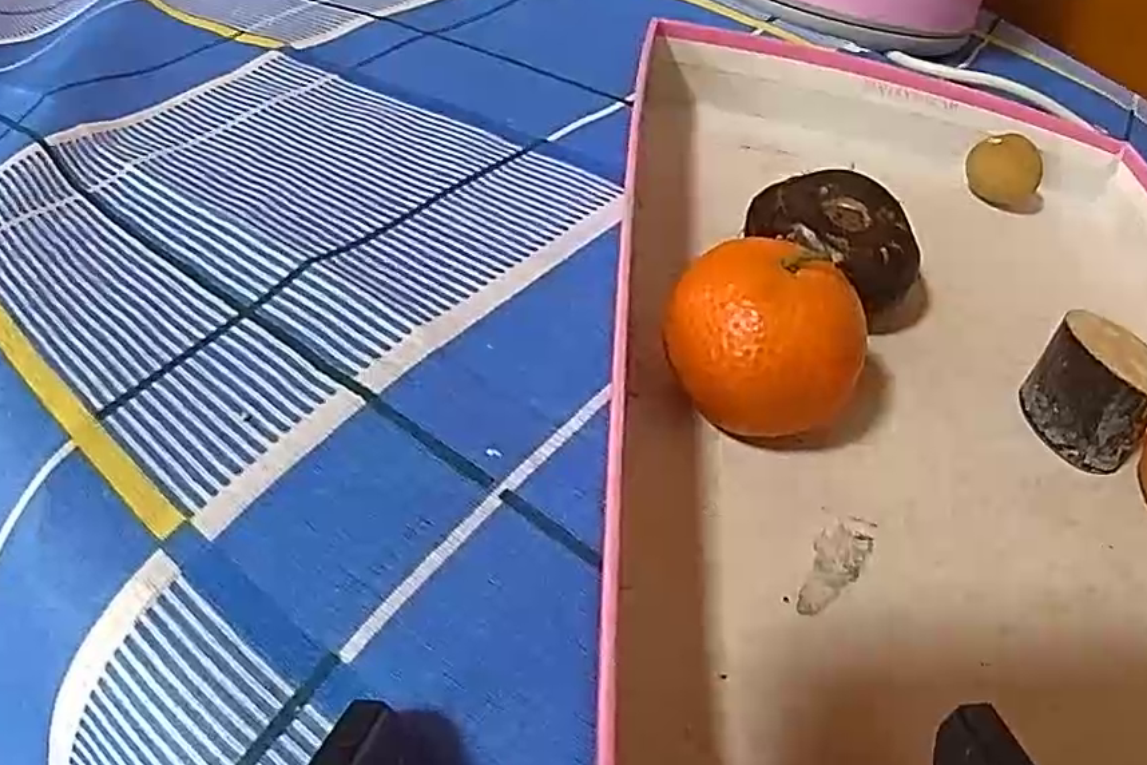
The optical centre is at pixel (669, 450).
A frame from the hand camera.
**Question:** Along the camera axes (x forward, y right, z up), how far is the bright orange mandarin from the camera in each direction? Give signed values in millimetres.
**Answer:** 145, 17, 26

